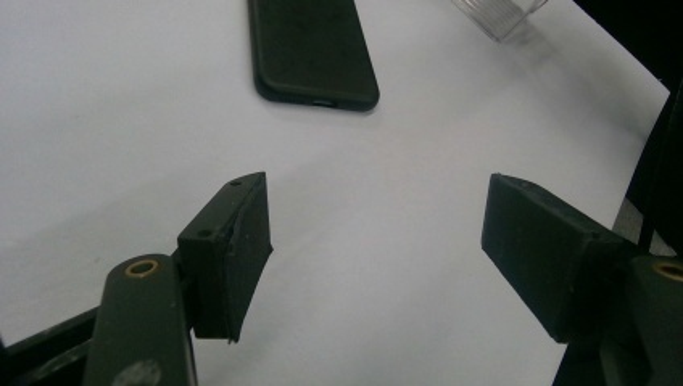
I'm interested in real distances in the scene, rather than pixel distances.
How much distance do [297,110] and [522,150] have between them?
0.18 meters

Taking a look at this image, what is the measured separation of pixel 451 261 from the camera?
0.20 meters

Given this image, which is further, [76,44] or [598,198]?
[598,198]

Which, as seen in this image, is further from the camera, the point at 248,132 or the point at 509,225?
the point at 248,132

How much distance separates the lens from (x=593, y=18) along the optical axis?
0.48 meters

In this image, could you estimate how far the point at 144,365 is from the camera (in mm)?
47

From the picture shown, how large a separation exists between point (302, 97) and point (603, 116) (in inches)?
12.52

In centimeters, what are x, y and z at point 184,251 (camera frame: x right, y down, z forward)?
(-3.1, 1.2, 6.9)

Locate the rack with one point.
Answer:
(498, 13)

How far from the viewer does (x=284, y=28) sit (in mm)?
213

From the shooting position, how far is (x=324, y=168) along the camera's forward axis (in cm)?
19.1

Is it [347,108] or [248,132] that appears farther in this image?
[347,108]

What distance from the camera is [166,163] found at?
0.522 feet

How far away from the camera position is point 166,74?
179 millimetres

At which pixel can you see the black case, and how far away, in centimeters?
(311, 49), 21.4 centimeters

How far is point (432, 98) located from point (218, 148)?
15.8cm

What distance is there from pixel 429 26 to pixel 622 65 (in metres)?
0.29

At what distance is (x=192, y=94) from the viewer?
0.18 meters

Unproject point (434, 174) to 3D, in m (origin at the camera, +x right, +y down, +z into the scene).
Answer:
(0.058, -0.012, 0.221)
